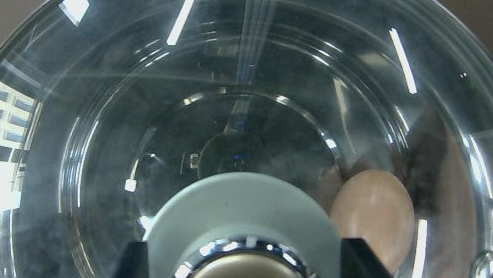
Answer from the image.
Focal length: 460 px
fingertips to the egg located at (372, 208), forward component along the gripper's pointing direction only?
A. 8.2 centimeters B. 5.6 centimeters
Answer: A
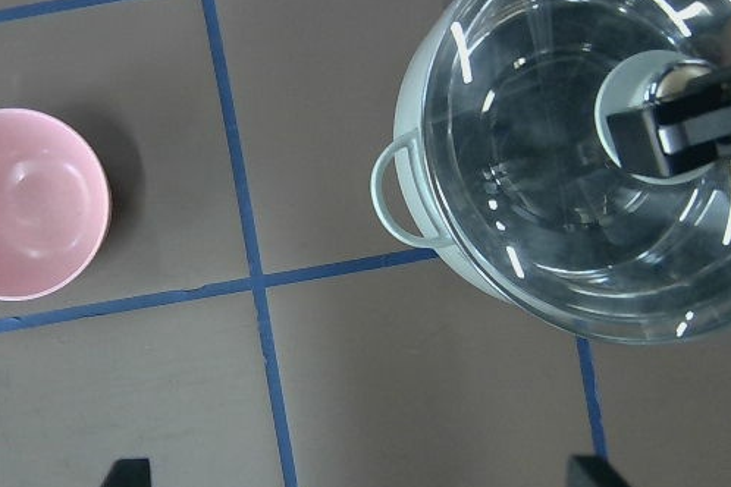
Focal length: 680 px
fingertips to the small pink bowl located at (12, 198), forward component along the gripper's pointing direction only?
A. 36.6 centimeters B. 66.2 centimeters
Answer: A
